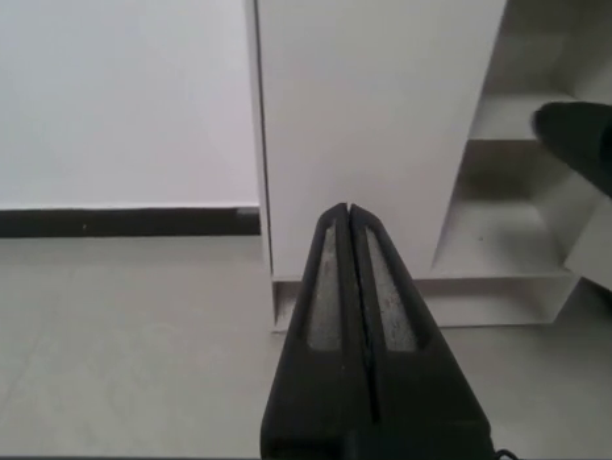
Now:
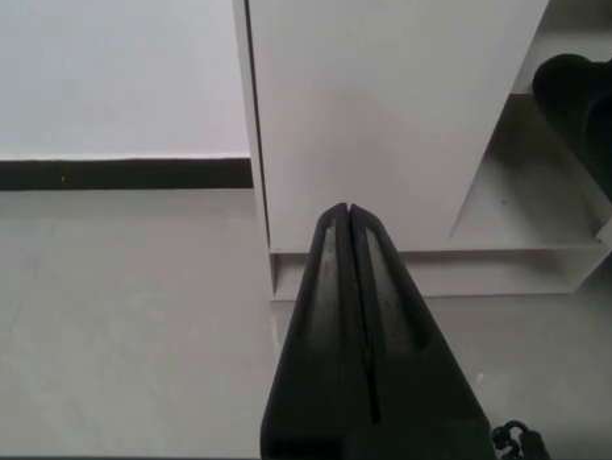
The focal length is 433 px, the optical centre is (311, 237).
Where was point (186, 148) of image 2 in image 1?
[197, 197]
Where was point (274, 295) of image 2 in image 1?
[276, 325]
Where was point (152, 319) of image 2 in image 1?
[161, 350]
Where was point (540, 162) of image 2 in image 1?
[510, 205]
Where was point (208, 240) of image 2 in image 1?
[214, 279]
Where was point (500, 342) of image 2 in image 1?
[487, 368]
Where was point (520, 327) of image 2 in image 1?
[504, 355]
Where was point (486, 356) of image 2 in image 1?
[474, 381]
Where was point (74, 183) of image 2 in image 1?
[94, 230]
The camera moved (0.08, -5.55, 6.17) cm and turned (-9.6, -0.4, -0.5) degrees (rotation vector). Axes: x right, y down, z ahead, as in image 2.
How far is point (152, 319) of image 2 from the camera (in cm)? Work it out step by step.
In image 1: (161, 350)
Lens distortion: small
With the camera's turn undone = (161, 350) rotated by (9.6, 0.4, 0.5) degrees = (168, 274)
Disparity in y = 274 - 319 = -45 px
Pixels from centre = 274 - 237 = 37 px
Depth = (focal length × move down - pixels from centre × move ahead) / disparity = (433 × (-5.55) - 37 × 6.17) / (-45) = (-2403.15 - 228.29) / (-45) = -2631.44 / (-45) = 58.5 cm
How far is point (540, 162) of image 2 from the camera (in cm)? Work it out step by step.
In image 1: (510, 205)
Lens distortion: small
With the camera's turn undone = (510, 205) rotated by (9.6, 0.4, 0.5) degrees = (520, 132)
Disparity in y = 132 - 162 = -30 px
Pixels from centre = 132 - 237 = -105 px
Depth = (focal length × move down - pixels from centre × move ahead) / disparity = (433 × (-5.55) - (-105) × 6.17) / (-30) = (-2403.15 - (-647.85)) / (-30) = -1755.3 / (-30) = 58.5 cm
